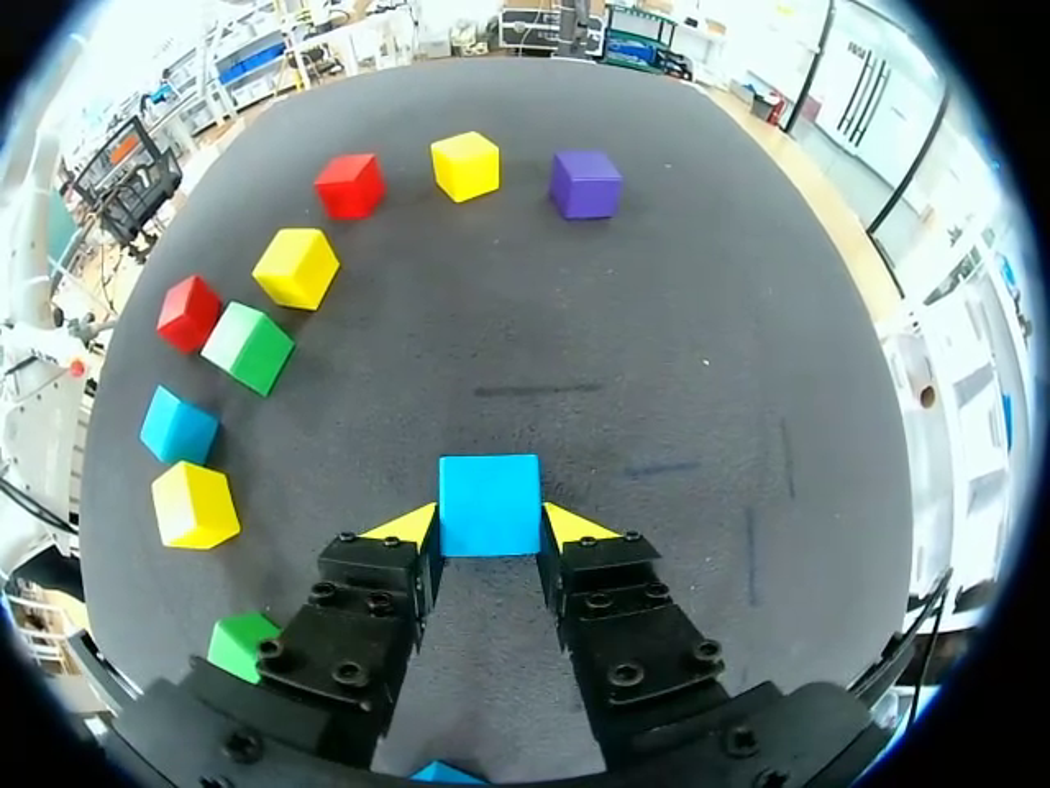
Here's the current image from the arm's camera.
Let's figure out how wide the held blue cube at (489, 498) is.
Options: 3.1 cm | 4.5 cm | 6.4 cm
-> 3.1 cm
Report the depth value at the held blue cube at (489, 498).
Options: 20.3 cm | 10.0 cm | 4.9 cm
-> 10.0 cm
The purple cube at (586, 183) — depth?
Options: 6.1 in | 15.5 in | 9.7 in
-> 6.1 in
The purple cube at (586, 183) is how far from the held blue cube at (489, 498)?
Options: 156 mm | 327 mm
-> 156 mm
